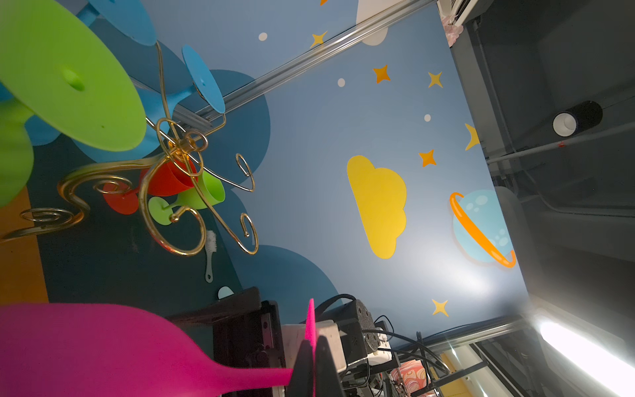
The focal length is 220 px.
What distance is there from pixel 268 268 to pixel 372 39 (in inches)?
32.60

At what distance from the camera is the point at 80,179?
20.9 centimetres

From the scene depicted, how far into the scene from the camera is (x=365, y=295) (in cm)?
82.7

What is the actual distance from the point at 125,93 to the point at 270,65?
0.683 meters

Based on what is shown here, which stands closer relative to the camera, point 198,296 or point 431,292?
point 198,296

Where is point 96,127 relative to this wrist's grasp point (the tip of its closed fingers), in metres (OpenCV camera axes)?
(-0.118, -0.096, 0.026)

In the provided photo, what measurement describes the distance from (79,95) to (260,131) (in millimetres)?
721

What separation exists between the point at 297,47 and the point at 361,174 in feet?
1.396

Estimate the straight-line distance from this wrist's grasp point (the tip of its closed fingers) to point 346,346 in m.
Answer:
0.090

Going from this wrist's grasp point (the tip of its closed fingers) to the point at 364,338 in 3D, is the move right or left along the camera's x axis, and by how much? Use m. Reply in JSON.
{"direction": "right", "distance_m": 0.041}

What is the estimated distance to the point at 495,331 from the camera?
766 millimetres

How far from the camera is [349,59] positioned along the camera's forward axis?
29.24 inches

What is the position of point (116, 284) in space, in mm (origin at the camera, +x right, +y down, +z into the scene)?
(-373, 120, 421)

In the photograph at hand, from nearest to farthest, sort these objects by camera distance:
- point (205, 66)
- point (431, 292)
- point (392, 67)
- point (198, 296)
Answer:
point (205, 66), point (198, 296), point (392, 67), point (431, 292)

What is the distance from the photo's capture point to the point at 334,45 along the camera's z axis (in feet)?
2.357

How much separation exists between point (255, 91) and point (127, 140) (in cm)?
73.8

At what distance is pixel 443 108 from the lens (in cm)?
73.4

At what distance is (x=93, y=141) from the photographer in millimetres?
117

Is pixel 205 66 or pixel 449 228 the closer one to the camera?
pixel 205 66

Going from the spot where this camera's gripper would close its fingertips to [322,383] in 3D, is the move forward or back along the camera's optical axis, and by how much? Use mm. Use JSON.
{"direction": "back", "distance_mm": 27}

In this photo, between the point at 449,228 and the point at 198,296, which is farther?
the point at 449,228

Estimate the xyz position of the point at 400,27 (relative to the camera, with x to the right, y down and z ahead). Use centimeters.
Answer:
(27.9, -56.8, 71.8)

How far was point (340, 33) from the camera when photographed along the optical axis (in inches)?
27.64

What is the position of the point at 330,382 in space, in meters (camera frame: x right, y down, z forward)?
(0.005, 0.048, 0.068)

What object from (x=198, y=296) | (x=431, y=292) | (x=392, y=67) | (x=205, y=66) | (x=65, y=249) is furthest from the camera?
(x=431, y=292)

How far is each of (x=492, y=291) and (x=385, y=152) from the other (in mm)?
595

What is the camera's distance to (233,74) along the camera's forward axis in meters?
0.688
